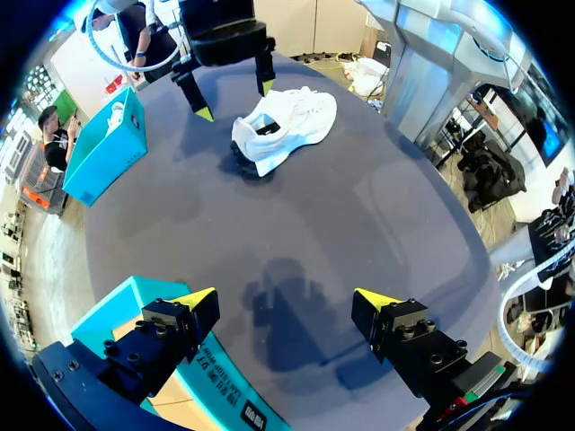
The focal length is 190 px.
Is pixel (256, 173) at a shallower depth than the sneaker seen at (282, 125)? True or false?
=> False.
